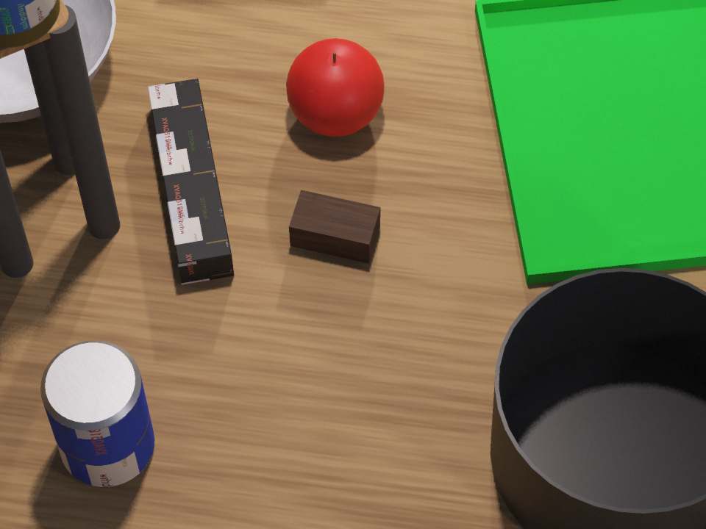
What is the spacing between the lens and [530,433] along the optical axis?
4.872ft

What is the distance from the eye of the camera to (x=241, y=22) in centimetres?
169.8

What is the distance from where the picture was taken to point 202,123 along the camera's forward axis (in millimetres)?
1600

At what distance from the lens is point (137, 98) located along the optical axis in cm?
165.6

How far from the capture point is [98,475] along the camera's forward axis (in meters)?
1.45

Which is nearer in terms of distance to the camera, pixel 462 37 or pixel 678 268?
pixel 678 268

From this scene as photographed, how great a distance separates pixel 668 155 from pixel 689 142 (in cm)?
2.3

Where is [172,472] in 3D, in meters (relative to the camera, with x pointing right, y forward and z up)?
(-0.140, 1.474, -0.162)

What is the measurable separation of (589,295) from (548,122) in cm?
23.4

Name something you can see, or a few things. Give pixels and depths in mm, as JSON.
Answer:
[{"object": "block", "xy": [334, 226], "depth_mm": 1552}, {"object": "can", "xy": [98, 413], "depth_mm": 1379}]

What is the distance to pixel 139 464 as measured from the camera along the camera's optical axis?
145.8 cm

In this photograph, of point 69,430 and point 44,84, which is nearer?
point 69,430

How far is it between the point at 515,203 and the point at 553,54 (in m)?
0.17

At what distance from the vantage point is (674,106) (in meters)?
1.64

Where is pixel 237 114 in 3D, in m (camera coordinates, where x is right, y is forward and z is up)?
(-0.100, 1.647, 0.131)

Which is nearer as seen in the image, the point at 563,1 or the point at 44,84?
the point at 44,84

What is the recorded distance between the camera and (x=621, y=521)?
1.35 meters

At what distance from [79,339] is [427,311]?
0.928ft
